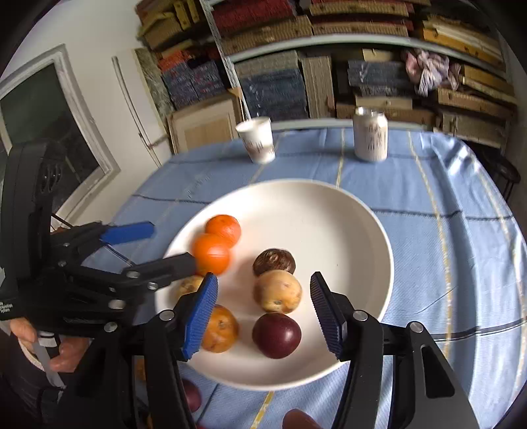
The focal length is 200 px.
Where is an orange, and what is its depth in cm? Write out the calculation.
Position in the image: (224, 225)
Edge pixels: (210, 219), (240, 236)
Size in the image = √((240 - 210)² + (236 - 219)²) = 34 px
Actual size ≈ 4.1 cm
Depth = focal length · actual size / size in the image = 200 · 4.1 / 34 = 24.1 cm
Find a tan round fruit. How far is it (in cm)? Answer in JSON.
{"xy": [277, 292], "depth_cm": 15.7}
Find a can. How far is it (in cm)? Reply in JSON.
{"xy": [370, 124], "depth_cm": 27.0}
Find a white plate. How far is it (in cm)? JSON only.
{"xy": [332, 234], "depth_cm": 22.8}
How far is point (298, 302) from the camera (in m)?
0.161
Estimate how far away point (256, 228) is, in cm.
27.1
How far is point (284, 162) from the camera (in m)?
0.392
